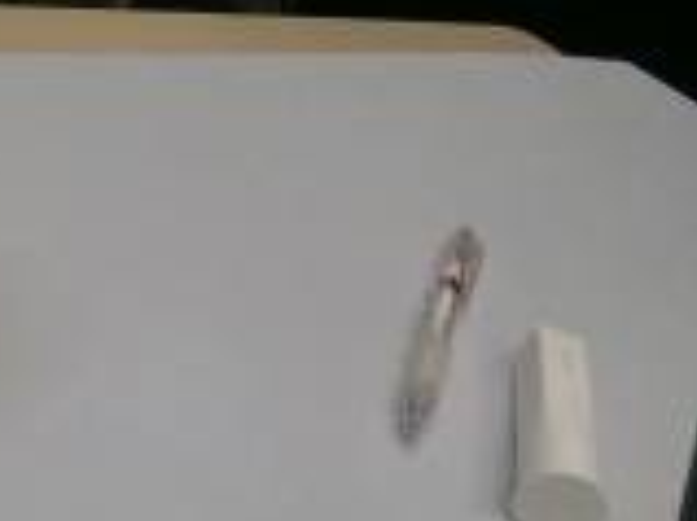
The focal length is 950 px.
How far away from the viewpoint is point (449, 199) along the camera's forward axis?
47.1 centimetres

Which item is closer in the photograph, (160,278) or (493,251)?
(160,278)

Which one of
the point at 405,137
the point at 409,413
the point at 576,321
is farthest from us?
the point at 405,137

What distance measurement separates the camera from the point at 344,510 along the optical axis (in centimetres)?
27.8

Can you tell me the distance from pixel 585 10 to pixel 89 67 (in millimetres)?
859

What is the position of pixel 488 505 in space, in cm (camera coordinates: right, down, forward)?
(4.3, 7.7, 30.4)

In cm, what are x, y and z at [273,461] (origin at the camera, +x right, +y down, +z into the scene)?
(-2.3, 6.0, 28.3)

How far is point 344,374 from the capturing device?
33.1 centimetres

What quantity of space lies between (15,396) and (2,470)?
30 millimetres

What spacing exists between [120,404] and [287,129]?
22.5 centimetres

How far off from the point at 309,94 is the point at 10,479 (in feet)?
1.05

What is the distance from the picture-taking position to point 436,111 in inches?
21.76

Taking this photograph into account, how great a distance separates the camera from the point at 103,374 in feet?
0.93

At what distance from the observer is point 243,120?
1.525 feet

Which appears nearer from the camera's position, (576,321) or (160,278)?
(160,278)

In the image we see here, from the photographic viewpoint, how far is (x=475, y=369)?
0.36 meters

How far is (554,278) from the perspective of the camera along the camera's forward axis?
0.44 m

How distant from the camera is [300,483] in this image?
0.28 m

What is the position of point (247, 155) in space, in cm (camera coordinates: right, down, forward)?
(-4.7, -4.7, 43.6)

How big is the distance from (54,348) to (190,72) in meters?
0.23

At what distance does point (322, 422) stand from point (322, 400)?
0.037 ft

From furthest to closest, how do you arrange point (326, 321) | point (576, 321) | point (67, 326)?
1. point (576, 321)
2. point (326, 321)
3. point (67, 326)

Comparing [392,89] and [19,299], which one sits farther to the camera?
[392,89]
